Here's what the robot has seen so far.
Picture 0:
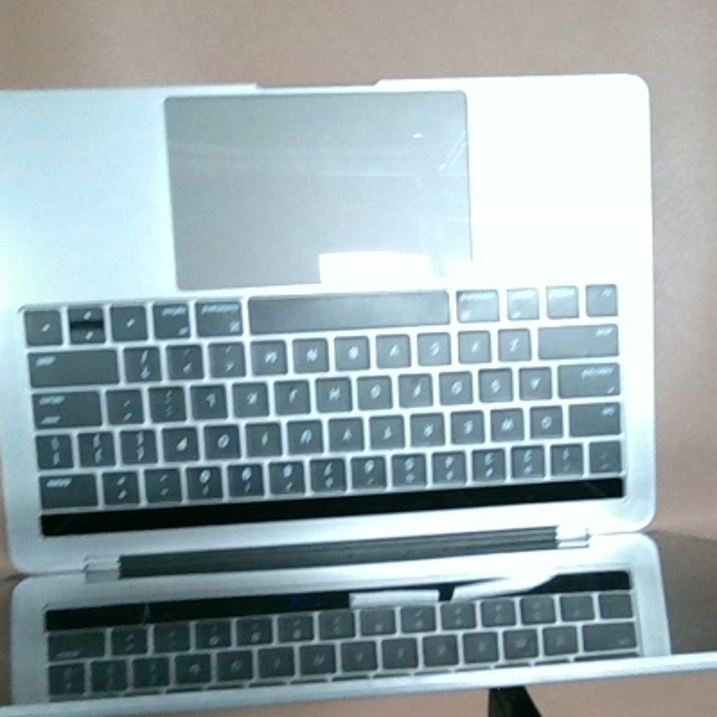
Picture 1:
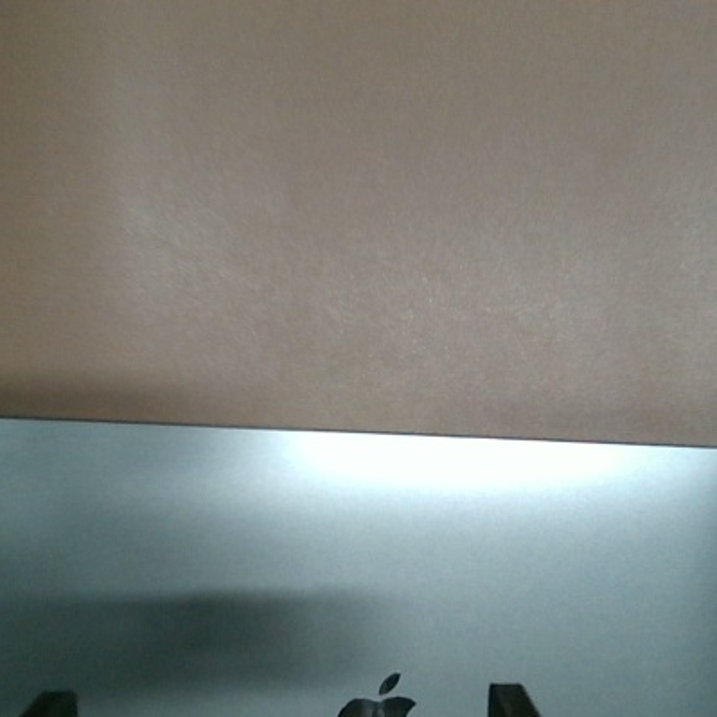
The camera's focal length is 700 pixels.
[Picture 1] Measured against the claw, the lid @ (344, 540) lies right.
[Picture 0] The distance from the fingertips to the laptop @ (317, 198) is 9in.
